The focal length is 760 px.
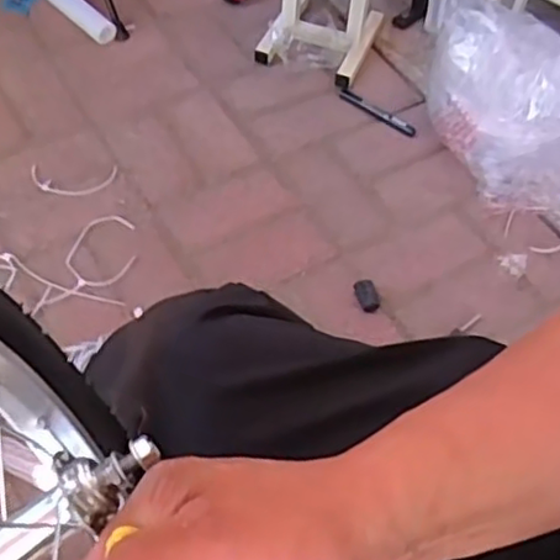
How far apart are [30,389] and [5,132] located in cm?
84.7

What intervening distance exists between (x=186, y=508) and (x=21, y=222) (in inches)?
33.34

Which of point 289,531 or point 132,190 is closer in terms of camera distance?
point 289,531

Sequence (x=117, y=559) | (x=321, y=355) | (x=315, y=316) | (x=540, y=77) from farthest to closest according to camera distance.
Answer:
(x=540, y=77), (x=315, y=316), (x=321, y=355), (x=117, y=559)

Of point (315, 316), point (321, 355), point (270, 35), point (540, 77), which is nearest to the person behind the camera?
point (321, 355)

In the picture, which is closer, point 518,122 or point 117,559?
point 117,559

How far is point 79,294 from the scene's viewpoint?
1001mm

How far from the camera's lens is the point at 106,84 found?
1233 mm

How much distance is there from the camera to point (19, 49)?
1276 mm

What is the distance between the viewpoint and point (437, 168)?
114.9 centimetres

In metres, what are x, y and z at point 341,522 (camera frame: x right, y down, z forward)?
(0.023, 0.092, 0.297)

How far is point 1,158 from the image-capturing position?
1.12 meters

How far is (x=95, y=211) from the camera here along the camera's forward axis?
1080 millimetres

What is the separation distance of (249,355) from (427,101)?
2.885 feet

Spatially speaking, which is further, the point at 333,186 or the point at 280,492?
the point at 333,186

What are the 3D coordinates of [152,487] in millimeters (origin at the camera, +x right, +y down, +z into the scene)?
(-53, 85, 317)

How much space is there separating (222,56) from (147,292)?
522mm

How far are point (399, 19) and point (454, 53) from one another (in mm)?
280

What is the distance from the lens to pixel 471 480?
316 mm

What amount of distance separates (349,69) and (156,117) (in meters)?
0.33

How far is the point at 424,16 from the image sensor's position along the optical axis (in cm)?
134.5

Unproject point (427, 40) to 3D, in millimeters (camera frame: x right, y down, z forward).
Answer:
(257, -421, 1325)

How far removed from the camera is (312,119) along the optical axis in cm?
121.4
